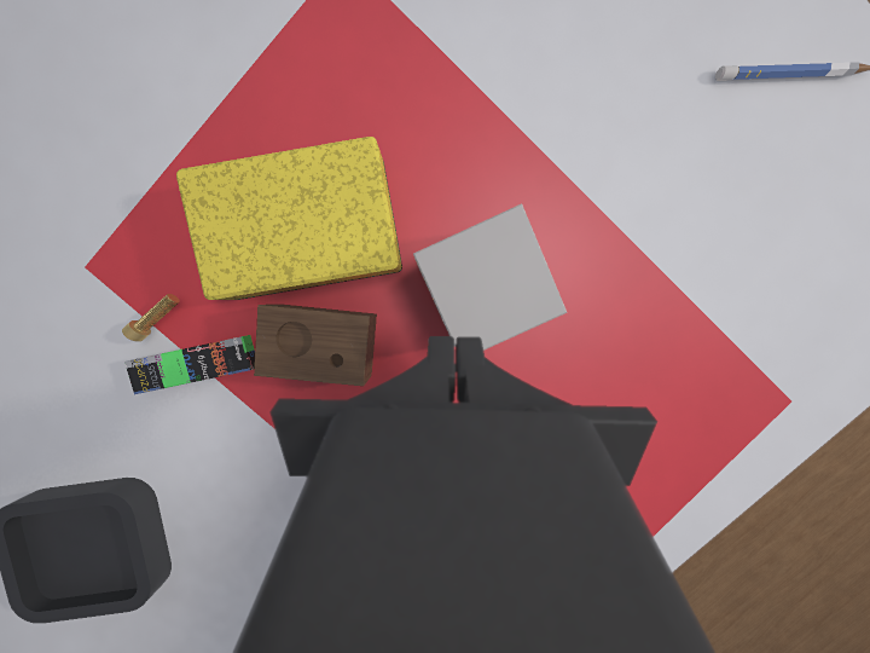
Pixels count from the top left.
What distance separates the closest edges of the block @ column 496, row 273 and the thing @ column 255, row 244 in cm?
1.0
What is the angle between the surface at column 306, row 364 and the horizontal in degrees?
0
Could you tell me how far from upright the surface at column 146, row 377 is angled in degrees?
90
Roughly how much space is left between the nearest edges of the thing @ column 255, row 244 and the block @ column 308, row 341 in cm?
0.7
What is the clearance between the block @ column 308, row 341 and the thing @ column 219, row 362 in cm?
1.0
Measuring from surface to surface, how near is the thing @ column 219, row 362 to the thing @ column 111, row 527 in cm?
6.2
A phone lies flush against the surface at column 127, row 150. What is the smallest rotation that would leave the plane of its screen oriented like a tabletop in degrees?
0
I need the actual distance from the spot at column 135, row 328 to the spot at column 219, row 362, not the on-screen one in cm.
5.5
